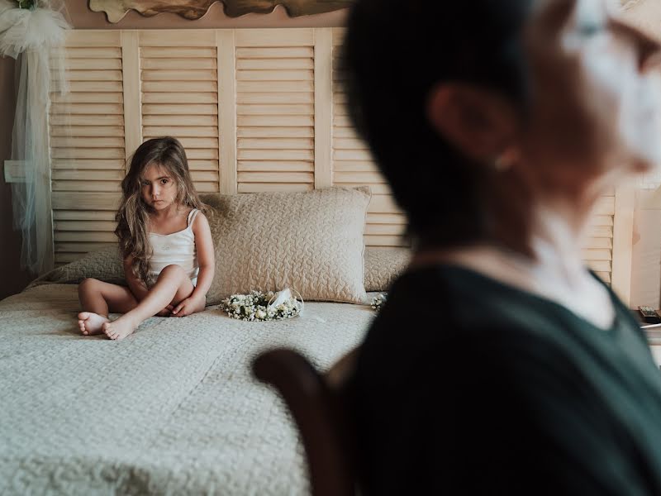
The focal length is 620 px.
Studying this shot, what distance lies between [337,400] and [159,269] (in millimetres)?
2148

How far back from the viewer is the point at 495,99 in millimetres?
428

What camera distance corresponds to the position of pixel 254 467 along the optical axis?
1.03m

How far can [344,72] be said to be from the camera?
0.50m

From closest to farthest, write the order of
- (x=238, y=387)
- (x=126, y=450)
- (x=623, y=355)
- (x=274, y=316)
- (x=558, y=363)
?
(x=558, y=363), (x=623, y=355), (x=126, y=450), (x=238, y=387), (x=274, y=316)

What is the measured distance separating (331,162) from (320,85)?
35 centimetres

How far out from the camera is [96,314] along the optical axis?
1.99 m

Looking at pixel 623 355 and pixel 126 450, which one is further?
pixel 126 450

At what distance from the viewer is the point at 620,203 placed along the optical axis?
107 inches

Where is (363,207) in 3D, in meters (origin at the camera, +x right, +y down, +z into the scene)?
(0.14, -0.17, 2.68)

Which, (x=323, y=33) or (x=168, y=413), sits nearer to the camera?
(x=168, y=413)

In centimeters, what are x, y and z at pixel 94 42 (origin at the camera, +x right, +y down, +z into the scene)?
(-111, -96, 295)

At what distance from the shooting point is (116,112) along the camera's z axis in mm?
2999

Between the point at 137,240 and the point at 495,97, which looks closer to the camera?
the point at 495,97

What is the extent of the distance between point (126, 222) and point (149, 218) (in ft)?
0.30

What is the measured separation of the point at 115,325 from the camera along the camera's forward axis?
75.6 inches

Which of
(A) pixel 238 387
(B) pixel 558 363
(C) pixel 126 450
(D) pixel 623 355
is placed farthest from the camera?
(A) pixel 238 387

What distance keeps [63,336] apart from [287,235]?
0.90 metres

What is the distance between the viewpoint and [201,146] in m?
2.96

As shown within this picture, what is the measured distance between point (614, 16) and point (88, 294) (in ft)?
7.01

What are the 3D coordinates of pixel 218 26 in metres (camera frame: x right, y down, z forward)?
(-0.53, -1.04, 2.93)

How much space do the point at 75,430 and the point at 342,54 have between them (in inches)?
38.2

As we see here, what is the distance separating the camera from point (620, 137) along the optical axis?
44 cm
